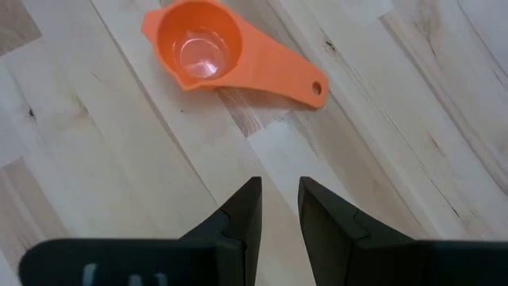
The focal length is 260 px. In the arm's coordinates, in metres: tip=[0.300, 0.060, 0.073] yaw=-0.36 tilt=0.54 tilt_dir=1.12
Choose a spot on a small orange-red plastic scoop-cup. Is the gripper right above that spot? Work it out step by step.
Small orange-red plastic scoop-cup: pixel (214, 52)
Going straight down, the gripper lands at: (265, 188)
Offset right in the picture ≈ -0.040 m
Offset up in the picture ≈ 0.101 m
Picture right, in the arm's axes = (cos(yaw), sin(yaw)) = (cos(-0.36), sin(-0.36)) = (0.936, -0.352)
Picture up, in the arm's axes = (-sin(yaw), cos(yaw)) = (0.352, 0.936)
Move = offset right * picture right + offset up * picture up = -0.040 * (0.936, -0.352) + 0.101 * (0.352, 0.936) = (-0.002, 0.109) m
Goal = tip + move = (0.300, 0.060) + (-0.002, 0.109) = (0.298, 0.169) m
Distance to move = sqrt((-0.002)^2 + 0.109^2) = 0.109 m
Lined up (within 0.02 m)? 0.109 >= 0.02, so no
